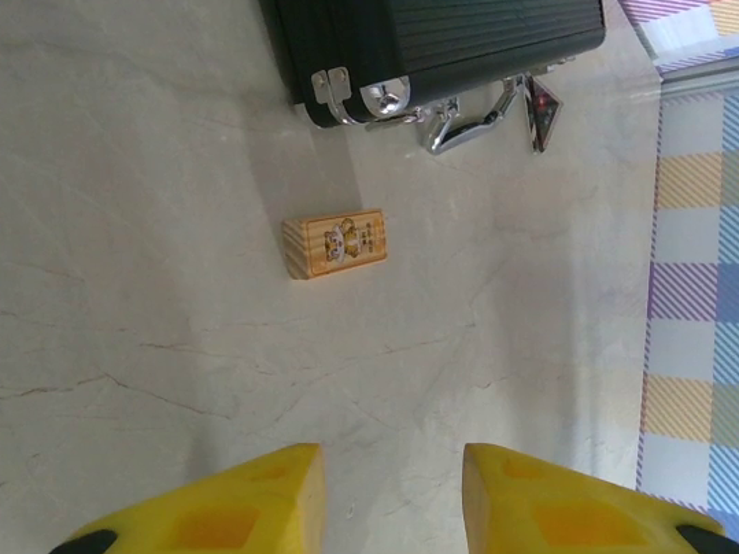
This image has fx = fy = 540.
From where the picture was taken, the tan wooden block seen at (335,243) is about 10.6 inches away.
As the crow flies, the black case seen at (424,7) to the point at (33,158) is 6.6 inches.
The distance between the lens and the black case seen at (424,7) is 9.3 inches.
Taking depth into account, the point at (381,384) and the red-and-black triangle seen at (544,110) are 11.7 inches apart.
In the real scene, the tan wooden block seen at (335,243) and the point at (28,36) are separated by 5.8 inches, point to point.
